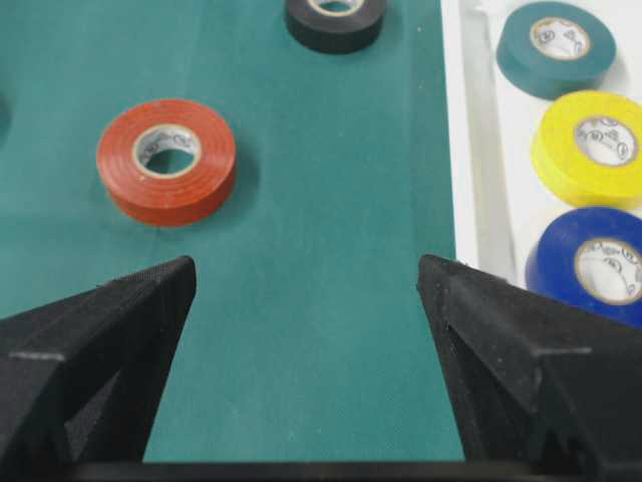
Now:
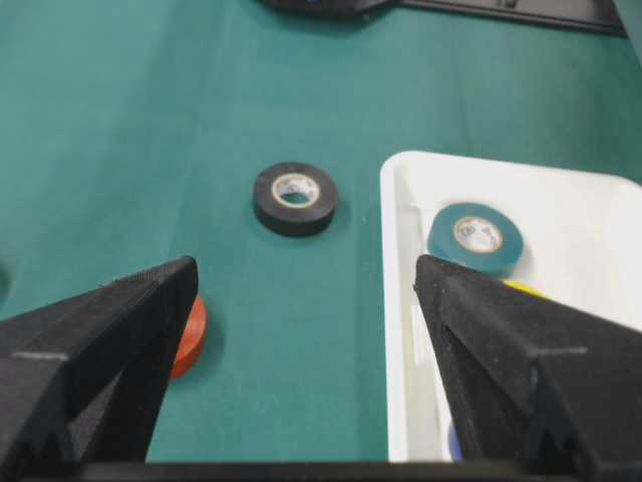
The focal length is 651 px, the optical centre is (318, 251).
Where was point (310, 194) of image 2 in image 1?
[352, 1]
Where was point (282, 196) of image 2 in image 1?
[319, 3]
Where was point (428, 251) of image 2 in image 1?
[498, 64]
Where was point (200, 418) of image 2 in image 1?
[235, 261]
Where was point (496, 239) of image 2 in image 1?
[582, 44]
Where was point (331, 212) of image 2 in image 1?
[379, 20]
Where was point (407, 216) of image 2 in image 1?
[472, 23]
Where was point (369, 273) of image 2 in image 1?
[427, 93]
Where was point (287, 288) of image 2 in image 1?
[330, 113]
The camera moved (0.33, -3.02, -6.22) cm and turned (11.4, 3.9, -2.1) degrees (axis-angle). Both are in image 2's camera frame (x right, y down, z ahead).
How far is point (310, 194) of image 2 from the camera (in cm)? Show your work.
Same point in image 1: (352, 1)
Lens distortion: small
Without the rotation = (352, 1) rotated by (-11.4, -3.9, 2.1) degrees = (313, 142)
Parallax in y = 142 - 194 = -52 px
Pixels from centre = 142 - 251 = -109 px
Depth = (focal length * move down - pixels from centre * move ahead) / parallax = (651 * (-3.02) - (-109) * (-6.22)) / (-52) = (-1966.02 - 677.98) / (-52) = -2644 / (-52) = 50.8 cm
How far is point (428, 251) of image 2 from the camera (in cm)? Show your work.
Same point in image 1: (498, 64)
Lens distortion: small
Without the rotation = (498, 64) rotated by (-11.4, -3.9, 2.1) degrees = (450, 206)
Parallax in y = 206 - 251 = -45 px
Pixels from centre = 206 - 251 = -45 px
Depth = (focal length * move down - pixels from centre * move ahead) / parallax = (651 * (-3.02) - (-45) * (-6.22)) / (-45) = (-1966.02 - 279.9) / (-45) = -2245.92 / (-45) = 49.9 cm
